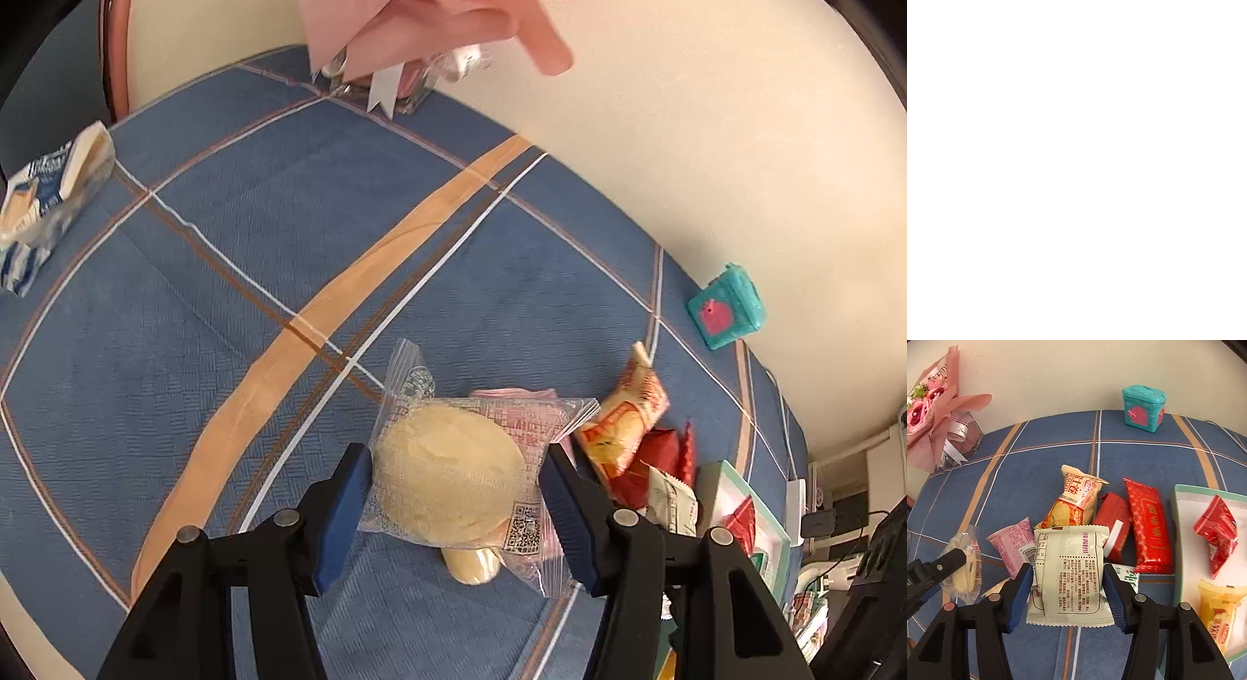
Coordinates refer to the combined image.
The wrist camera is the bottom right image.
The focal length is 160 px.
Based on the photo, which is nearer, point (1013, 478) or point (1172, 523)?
point (1172, 523)

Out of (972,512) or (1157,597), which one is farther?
(972,512)

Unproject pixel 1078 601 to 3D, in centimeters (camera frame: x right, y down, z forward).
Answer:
(0.2, 6.1, 9.5)

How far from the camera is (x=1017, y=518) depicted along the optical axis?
0.759 ft

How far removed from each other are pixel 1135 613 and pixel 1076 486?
0.492ft

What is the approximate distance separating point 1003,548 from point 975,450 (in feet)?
1.239

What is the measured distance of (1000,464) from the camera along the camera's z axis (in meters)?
0.310

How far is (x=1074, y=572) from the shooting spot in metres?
0.106

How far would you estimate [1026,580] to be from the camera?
9.2cm

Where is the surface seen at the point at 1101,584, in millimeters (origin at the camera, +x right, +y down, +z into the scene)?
(18, 52, 104)

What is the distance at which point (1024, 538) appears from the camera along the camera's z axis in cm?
17.8

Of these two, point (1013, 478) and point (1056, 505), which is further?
point (1013, 478)

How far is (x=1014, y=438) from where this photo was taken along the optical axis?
361mm

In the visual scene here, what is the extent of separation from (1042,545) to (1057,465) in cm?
18.5

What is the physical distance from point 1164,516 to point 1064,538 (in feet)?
0.449

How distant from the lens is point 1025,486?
10.25 inches

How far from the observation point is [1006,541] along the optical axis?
6.82 inches
